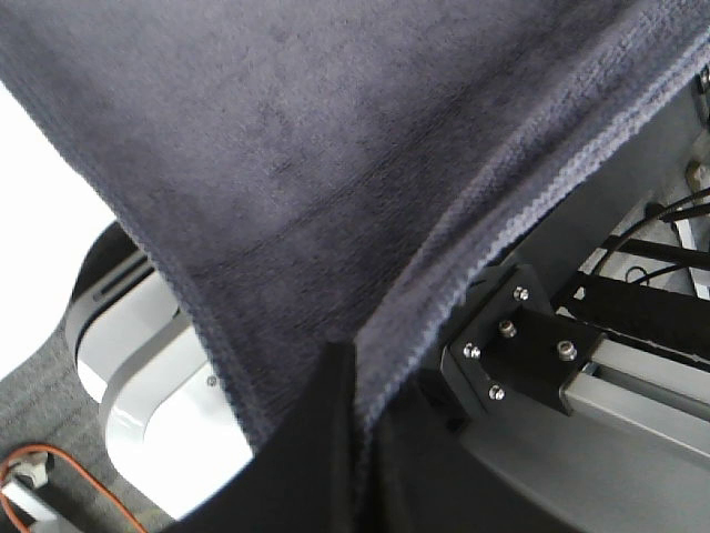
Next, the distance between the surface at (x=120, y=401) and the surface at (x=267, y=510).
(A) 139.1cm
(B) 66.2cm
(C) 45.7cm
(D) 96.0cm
C
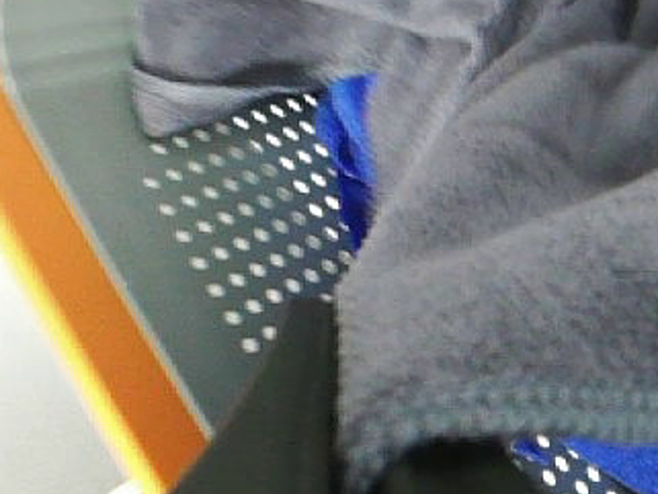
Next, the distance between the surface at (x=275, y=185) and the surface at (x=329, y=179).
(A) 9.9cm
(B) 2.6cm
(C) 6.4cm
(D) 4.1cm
B
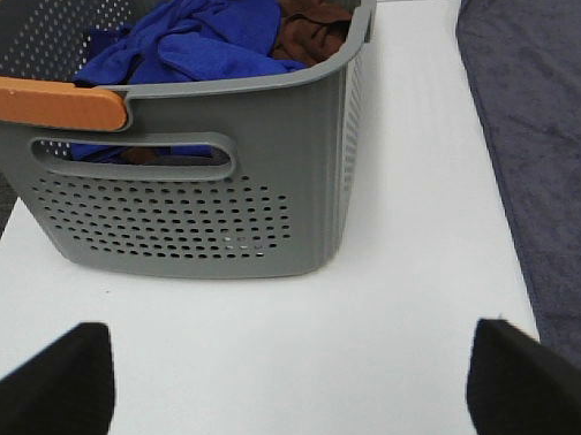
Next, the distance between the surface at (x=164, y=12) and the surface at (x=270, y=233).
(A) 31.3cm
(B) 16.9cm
A
